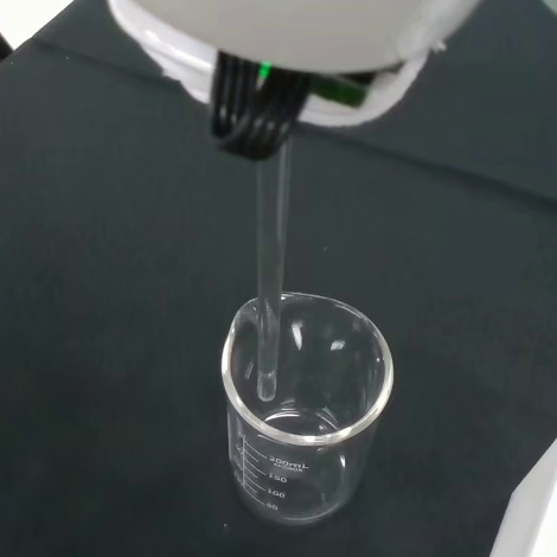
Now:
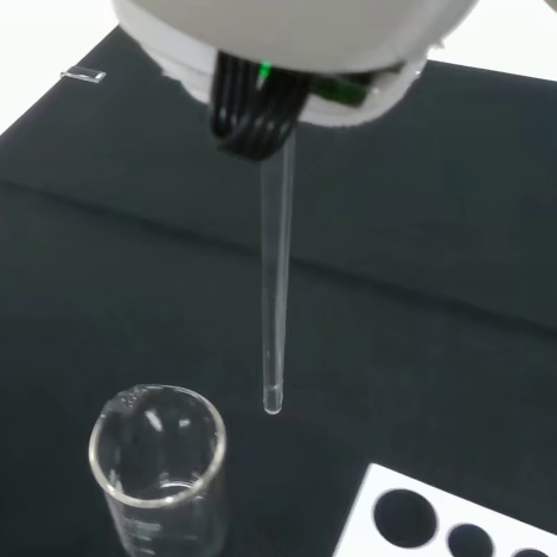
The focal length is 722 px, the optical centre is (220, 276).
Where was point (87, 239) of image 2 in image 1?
[178, 127]
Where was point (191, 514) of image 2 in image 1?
[335, 454]
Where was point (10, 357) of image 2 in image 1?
[93, 254]
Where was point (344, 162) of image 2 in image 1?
[481, 55]
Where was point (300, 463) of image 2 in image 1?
[442, 402]
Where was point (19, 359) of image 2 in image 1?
[104, 258]
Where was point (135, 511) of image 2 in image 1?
[275, 445]
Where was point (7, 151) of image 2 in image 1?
[83, 22]
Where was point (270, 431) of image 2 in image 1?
[404, 362]
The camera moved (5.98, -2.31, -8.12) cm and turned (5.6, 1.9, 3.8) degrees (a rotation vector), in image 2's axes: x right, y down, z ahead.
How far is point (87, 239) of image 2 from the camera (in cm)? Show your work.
In image 1: (178, 127)
Lens distortion: small
Corrected for the turn = (178, 127) rotated by (-5.6, -1.9, -3.8) degrees = (147, 203)
Shift in x = 147 - 87 = 60 px
Pixels from centre = 147 - 220 = -73 px
Depth = (focal length * move right - pixels from centre * move ahead) / shift = (722 * 5.98 - (-73) * (-8.12)) / 60 = (4317.56 - 592.76) / 60 = 3724.8 / 60 = 62.1 cm
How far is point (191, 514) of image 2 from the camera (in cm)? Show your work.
In image 1: (335, 454)
Lens distortion: small
Corrected for the turn = (335, 454) rotated by (-5.6, -1.9, -3.8) degrees = (328, 522)
Shift in x = 328 - 191 = 137 px
Pixels from centre = 328 - 220 = 108 px
Depth = (focal length * move right - pixels from centre * move ahead) / shift = (722 * 5.98 - 108 * (-8.12)) / 137 = (4317.56 - (-876.96)) / 137 = 5194.52 / 137 = 37.9 cm
